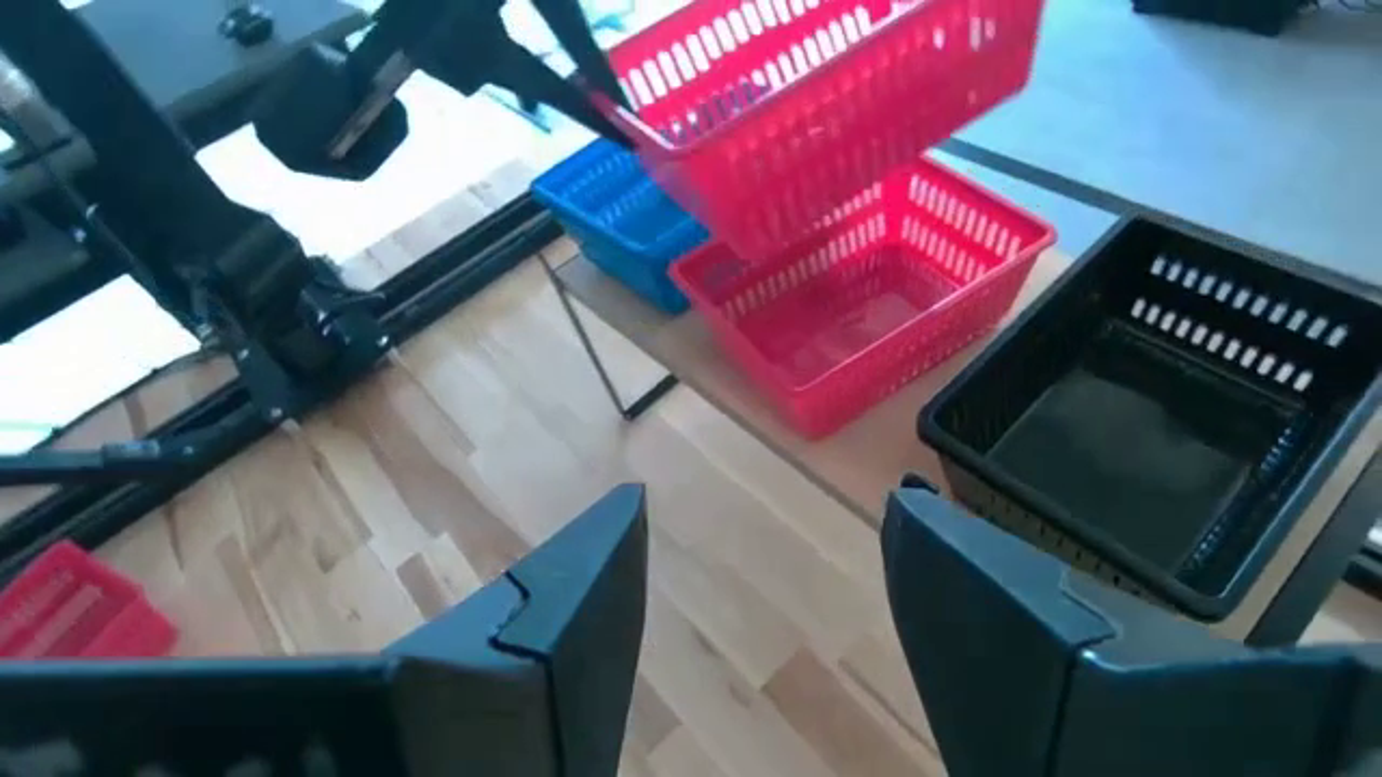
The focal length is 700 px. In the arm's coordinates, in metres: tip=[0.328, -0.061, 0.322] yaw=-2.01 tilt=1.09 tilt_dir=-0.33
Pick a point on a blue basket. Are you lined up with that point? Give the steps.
Blue basket: pixel (616, 216)
Going straight down, the gripper lands: below the image
Gap right in the image: about -0.098 m
Gap up in the image: about 0.313 m
Image right, in the arm's axes = (cos(yaw), sin(yaw)) = (cos(-2.01), sin(-2.01)) = (-0.425, -0.905)
Image up, in the arm's axes = (-sin(yaw), cos(yaw)) = (0.905, -0.425)
Move = gap right * image right + gap up * image up = -0.098 * (-0.425, -0.905) + 0.313 * (0.905, -0.425) = (0.325, -0.044) m
Goal = tip + move = (0.328, -0.061) + (0.325, -0.044) = (0.653, -0.105) m
Distance to move = sqrt(0.325^2 + (-0.044)^2) = 0.328 m
Lined up (within 0.02 m)? 0.328 >= 0.02, so no
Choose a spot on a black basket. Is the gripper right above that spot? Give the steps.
Black basket: pixel (1145, 441)
Going straight down, the gripper lands: below the image
Gap right in the image: about 0.147 m
Gap up in the image: about 0.125 m
Image right, in the arm's axes = (cos(yaw), sin(yaw)) = (cos(-2.01), sin(-2.01)) = (-0.425, -0.905)
Image up, in the arm's axes = (-sin(yaw), cos(yaw)) = (0.905, -0.425)
Move = gap right * image right + gap up * image up = 0.147 * (-0.425, -0.905) + 0.125 * (0.905, -0.425) = (0.051, -0.186) m
Goal = tip + move = (0.328, -0.061) + (0.051, -0.186) = (0.379, -0.247) m
Distance to move = sqrt(0.051^2 + (-0.186)^2) = 0.193 m
Lined up (within 0.02 m)? 0.193 >= 0.02, so no
